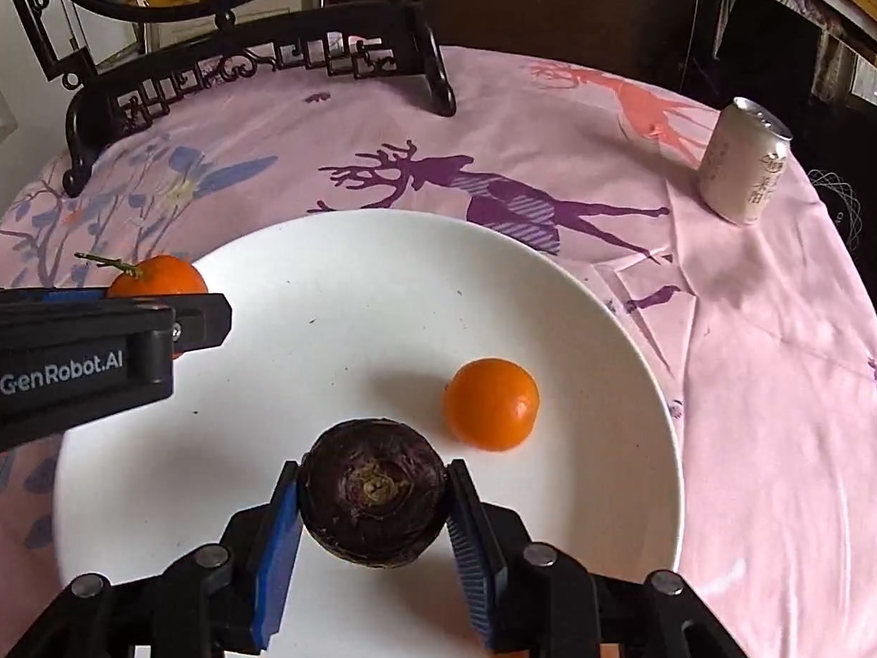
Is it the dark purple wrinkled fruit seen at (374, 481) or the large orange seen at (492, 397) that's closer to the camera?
the dark purple wrinkled fruit
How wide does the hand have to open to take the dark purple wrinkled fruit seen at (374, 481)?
0.035 meters
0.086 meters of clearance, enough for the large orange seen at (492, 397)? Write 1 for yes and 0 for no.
1
